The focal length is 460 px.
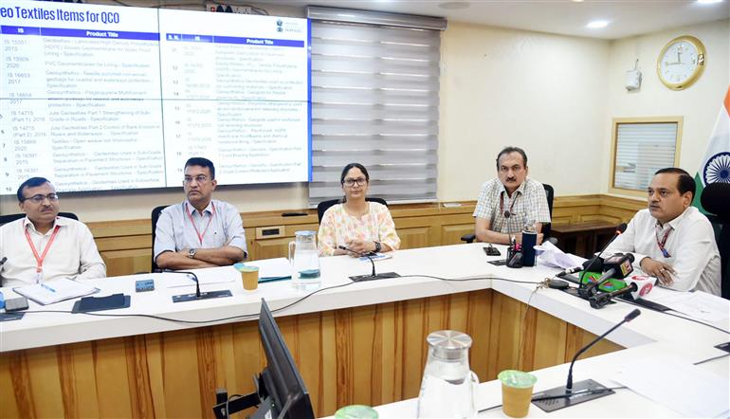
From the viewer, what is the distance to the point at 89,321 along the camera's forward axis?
150cm

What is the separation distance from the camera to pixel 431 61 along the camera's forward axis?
391 cm

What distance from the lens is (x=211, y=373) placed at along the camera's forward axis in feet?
5.54

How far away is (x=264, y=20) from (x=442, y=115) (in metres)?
1.67

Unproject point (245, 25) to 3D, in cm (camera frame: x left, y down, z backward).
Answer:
(85, -130, -328)

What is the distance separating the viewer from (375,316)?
191 centimetres

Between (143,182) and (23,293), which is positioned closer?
(23,293)

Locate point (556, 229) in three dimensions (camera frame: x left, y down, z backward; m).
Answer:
(-1.78, 0.19, -4.30)

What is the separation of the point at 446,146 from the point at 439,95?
451 millimetres

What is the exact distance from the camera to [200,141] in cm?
330

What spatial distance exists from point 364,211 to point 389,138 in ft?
4.37

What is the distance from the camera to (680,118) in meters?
4.05

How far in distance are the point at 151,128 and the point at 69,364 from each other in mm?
2002

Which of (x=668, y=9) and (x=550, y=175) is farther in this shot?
(x=550, y=175)

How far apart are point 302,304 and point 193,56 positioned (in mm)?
2240

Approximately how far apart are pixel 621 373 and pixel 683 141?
3.70 metres

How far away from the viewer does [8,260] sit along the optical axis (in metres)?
2.24

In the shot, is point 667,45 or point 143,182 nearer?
point 143,182

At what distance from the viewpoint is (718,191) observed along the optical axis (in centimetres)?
222

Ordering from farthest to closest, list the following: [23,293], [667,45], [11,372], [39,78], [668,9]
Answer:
[667,45], [668,9], [39,78], [23,293], [11,372]

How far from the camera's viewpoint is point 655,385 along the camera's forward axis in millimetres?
1137

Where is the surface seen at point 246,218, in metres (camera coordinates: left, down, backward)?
(0.88, 0.07, -3.44)

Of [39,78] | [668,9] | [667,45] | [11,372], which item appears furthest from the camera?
[667,45]
